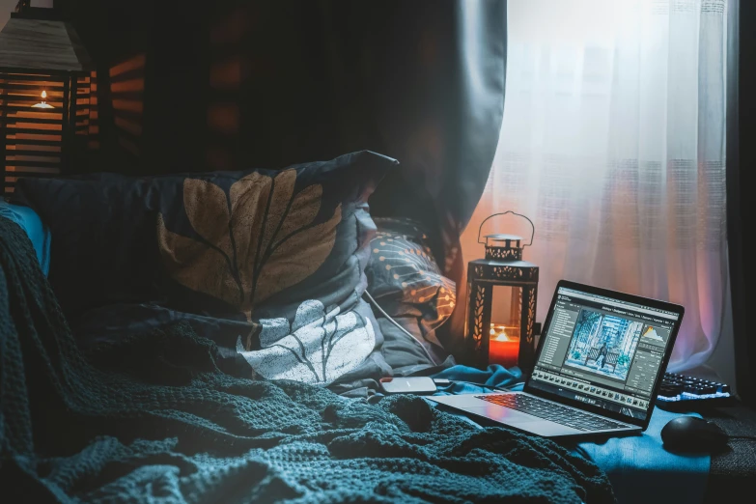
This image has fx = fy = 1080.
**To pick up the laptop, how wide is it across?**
26 cm

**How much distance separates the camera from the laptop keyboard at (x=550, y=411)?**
185 cm

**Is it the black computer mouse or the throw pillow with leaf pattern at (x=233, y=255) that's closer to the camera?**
the black computer mouse

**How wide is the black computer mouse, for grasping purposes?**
6 cm

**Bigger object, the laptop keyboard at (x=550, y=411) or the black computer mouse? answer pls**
the laptop keyboard

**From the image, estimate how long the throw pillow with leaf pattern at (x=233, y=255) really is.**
65 cm

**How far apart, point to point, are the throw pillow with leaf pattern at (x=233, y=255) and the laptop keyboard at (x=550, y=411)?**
63 cm

